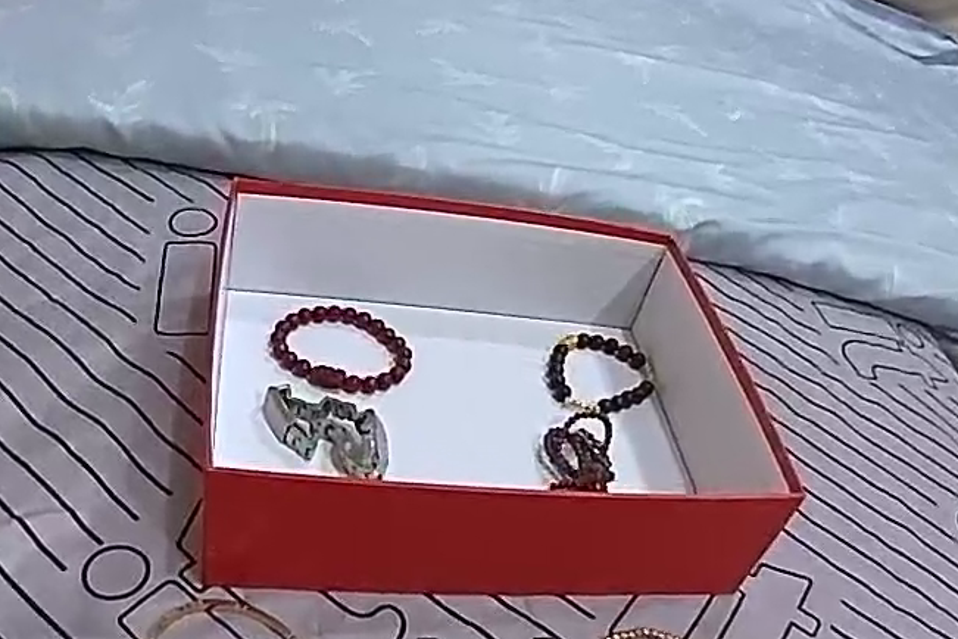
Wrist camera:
For the pale blue cover at (249,6), the stationary target, which direction must the red box at (479,284) be moved horizontally in the image?
A. right
B. left
=> B
Would you say the red box at (479,284) is narrower than 40 centimetres?
A. Yes
B. No
=> A
Compared with the pale blue cover at (249,6), is the red box at (479,284) down or up in the picture?
A. down
B. up
=> A
